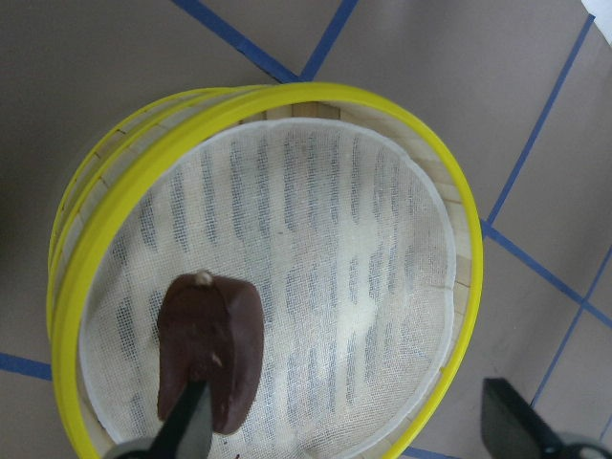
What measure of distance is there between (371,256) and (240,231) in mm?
84

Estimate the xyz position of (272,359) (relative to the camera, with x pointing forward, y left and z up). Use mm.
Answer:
(244, 21, -72)

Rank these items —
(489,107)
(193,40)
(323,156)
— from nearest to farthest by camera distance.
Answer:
(323,156)
(193,40)
(489,107)

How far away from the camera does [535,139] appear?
439mm

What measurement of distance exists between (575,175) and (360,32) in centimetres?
31.6

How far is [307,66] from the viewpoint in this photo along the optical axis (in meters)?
0.307

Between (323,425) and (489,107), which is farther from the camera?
(489,107)

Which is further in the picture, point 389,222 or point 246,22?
point 246,22

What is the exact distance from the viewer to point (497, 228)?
0.444 m

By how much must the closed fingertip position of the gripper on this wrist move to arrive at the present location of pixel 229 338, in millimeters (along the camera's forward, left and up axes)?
(9, 42, 17)

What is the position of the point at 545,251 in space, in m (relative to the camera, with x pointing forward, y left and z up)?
(0.493, -0.262, -0.026)

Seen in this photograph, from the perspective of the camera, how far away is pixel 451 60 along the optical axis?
0.366 meters

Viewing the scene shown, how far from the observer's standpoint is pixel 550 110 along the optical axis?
0.440 meters

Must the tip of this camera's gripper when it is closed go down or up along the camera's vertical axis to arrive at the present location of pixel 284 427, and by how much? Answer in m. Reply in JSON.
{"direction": "down", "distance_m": 0.058}

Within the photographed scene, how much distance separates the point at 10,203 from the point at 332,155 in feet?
0.587

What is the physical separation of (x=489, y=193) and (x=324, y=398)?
26.6 cm

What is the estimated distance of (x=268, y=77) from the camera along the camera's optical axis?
296 millimetres

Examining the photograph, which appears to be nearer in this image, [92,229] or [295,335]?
[92,229]

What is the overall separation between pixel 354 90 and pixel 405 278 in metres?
0.132

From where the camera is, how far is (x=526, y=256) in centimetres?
47.8

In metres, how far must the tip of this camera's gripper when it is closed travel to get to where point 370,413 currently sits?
0.131

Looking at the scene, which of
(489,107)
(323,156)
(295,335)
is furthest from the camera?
(489,107)

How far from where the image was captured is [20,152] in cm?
24.0

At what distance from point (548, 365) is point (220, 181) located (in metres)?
0.524

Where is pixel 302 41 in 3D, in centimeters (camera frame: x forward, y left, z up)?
(30.1, 0.5, 12.8)

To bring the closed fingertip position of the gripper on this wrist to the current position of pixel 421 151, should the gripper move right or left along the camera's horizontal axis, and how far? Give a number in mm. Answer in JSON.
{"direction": "right", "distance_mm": 45}

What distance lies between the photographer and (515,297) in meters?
0.486
